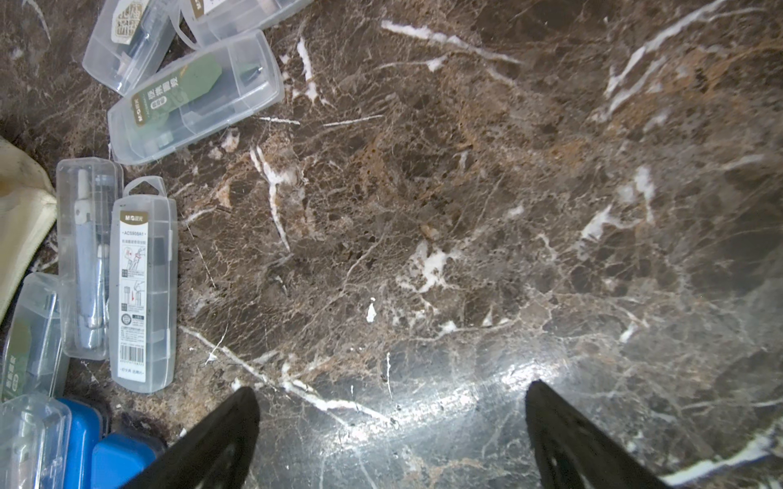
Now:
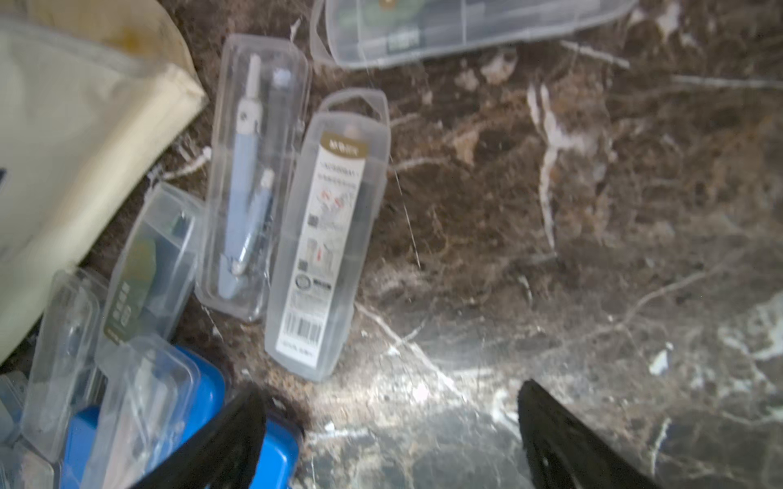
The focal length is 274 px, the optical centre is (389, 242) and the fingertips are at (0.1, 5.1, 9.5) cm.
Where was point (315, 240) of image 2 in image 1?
[128, 286]
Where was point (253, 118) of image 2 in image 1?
[85, 212]
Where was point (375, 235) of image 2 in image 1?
[183, 272]
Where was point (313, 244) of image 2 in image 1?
[127, 290]
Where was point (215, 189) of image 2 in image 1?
[68, 267]
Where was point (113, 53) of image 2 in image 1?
out of view
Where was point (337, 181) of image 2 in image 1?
[134, 242]
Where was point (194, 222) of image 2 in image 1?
[56, 296]
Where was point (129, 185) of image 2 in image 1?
[15, 280]
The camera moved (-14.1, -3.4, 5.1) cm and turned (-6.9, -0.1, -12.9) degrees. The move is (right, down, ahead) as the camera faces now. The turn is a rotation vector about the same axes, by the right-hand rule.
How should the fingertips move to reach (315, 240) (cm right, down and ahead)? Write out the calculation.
Same point in image 1: (128, 286)
Lens distortion: small
Without the rotation = (128, 286) rotated by (6.9, 0.1, 12.9) degrees = (129, 194)
Parallax in x = 129 - 315 = -186 px
Pixels from centre = 129 - 389 = -260 px
Depth = (focal length * move right - pixels from centre * move ahead) / parallax = (274 * (-14.1) - (-260) * 5.1) / (-186) = (-3863.4 - (-1326)) / (-186) = -2537.4 / (-186) = 13.6 cm
Right of the camera = (x - centre x) * depth / focal length = (315 - 389) * 13.6 / 274 = -3.7 cm
Down from the camera = (y - centre y) * depth / focal length = (240 - 242) * 13.6 / 274 = -0.1 cm
Offset = (right, down, depth) - fingertips = (-3.7, -0.1, 13.6) - (0.1, 5.1, 9.5) = (-3.8, -5.2, 4.1) cm
Would the fingertips close on that exact spot? no
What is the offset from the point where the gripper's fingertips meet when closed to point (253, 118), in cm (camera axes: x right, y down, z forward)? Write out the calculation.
Same point in image 1: (85, 212)
Lens distortion: small
Without the rotation = (85, 212) rotated by (6.9, 0.1, 12.9) degrees = (94, 108)
Parallax in x = 94 - 253 = -159 px
Pixels from centre = 94 - 389 = -295 px
Depth = (focal length * move right - pixels from centre * move ahead) / parallax = (274 * (-14.1) - (-295) * 5.1) / (-159) = (-3863.4 - (-1504.5)) / (-159) = -2358.9 / (-159) = 14.8 cm
Right of the camera ≈ -7.4 cm
Down from the camera ≈ -6.3 cm
Offset = (right, down, depth) - fingertips = (-7.4, -6.3, 14.8) - (0.1, 5.1, 9.5) = (-7.5, -11.4, 5.3) cm
Would the fingertips close on that exact spot? no
